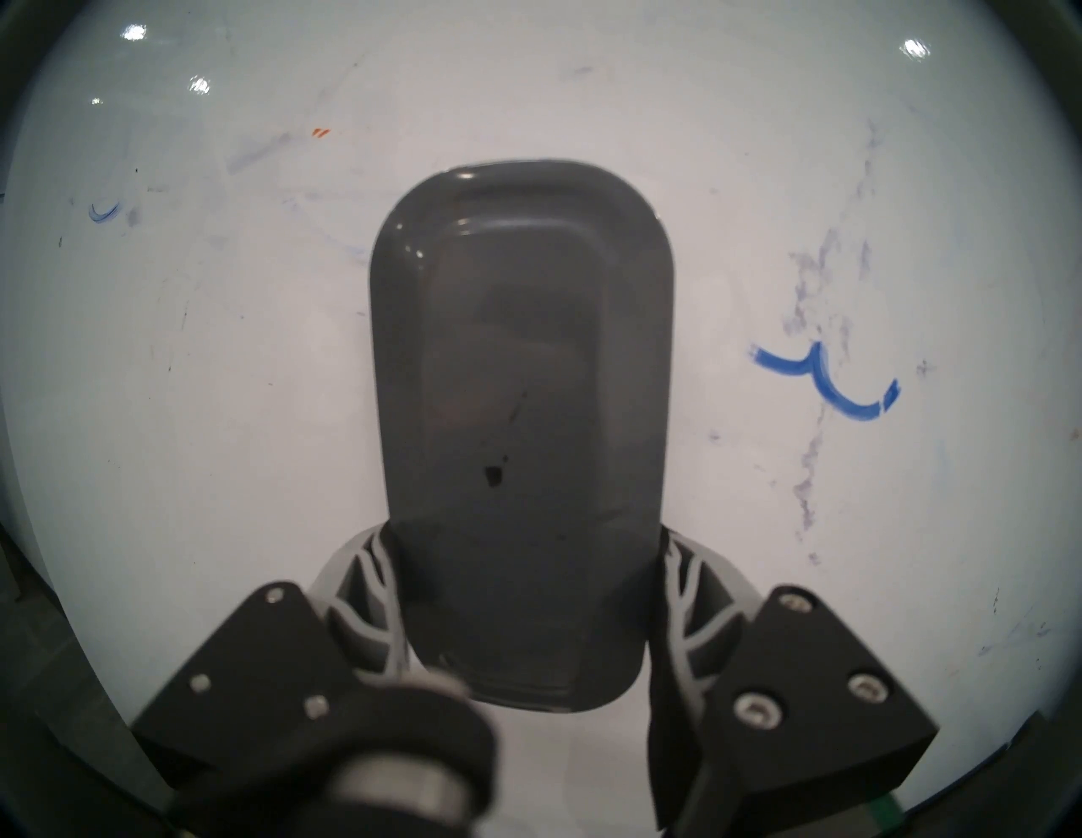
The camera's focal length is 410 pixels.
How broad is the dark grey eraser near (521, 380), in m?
0.060 m
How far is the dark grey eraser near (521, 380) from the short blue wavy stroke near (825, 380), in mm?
71 mm
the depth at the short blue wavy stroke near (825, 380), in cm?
8.9 cm
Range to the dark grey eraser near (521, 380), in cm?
7.7 cm
